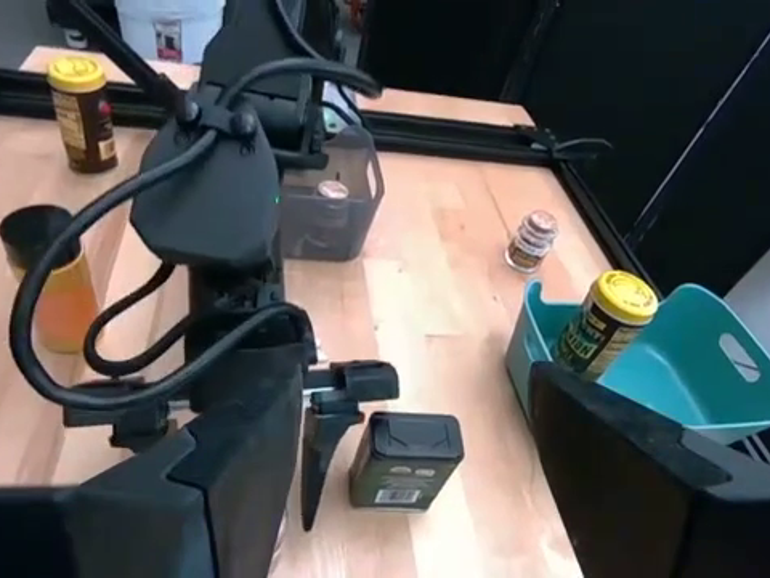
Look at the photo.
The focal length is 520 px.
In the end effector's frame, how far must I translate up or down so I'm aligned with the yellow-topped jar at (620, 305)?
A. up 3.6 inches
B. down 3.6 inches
B. down 3.6 inches

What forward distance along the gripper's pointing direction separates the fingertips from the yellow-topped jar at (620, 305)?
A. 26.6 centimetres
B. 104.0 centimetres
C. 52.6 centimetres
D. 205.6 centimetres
A. 26.6 centimetres

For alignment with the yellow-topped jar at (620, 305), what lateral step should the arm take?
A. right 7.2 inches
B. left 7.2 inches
A. right 7.2 inches

